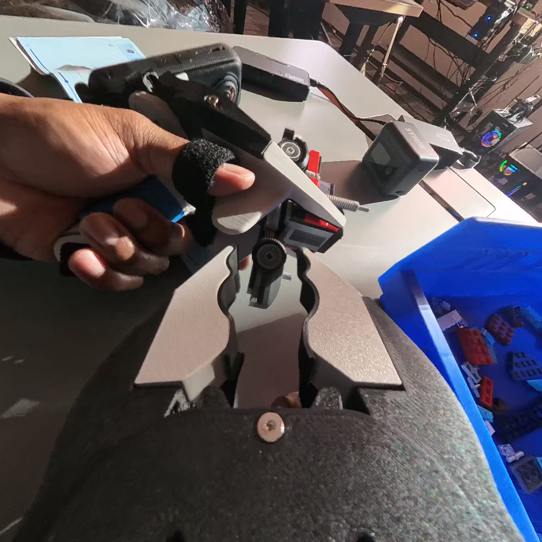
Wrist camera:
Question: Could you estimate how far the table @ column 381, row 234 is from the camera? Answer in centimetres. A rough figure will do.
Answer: 27 centimetres

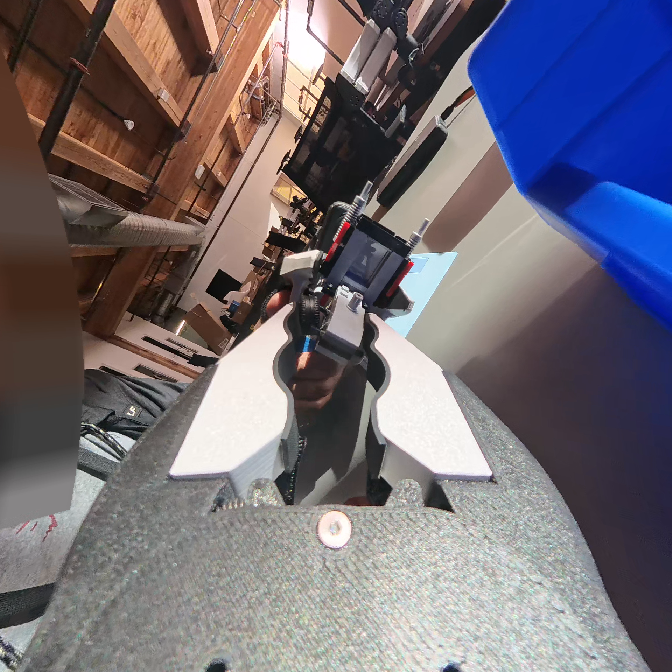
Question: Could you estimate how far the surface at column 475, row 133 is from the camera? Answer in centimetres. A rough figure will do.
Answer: 32 centimetres

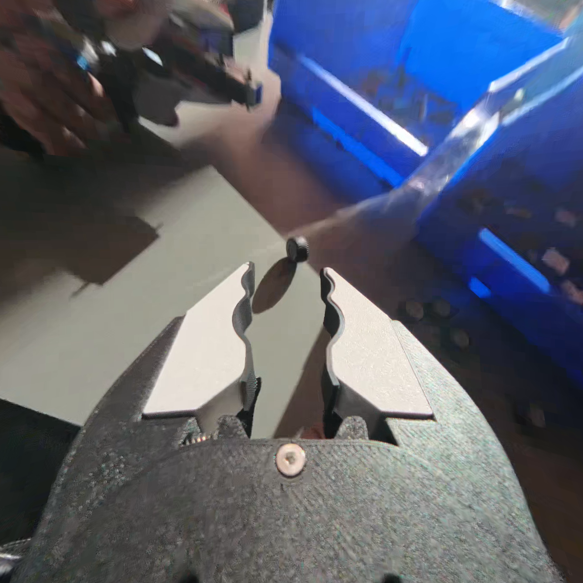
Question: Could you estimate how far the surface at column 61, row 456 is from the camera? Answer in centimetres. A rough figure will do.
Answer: 12 centimetres

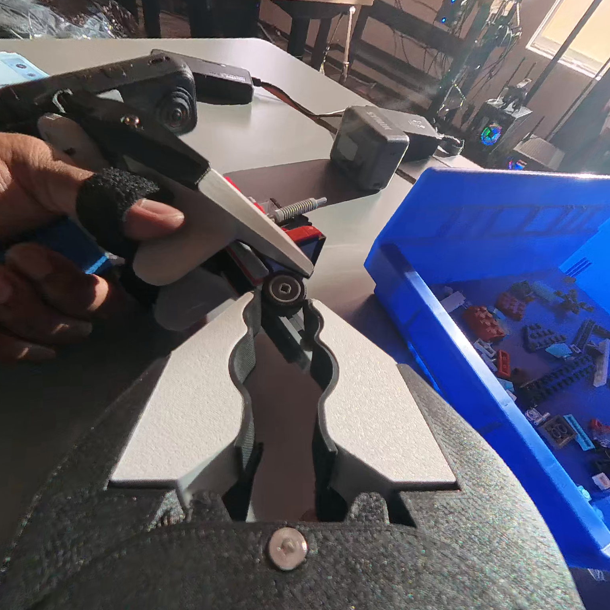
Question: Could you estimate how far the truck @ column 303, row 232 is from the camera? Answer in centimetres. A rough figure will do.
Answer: 17 centimetres

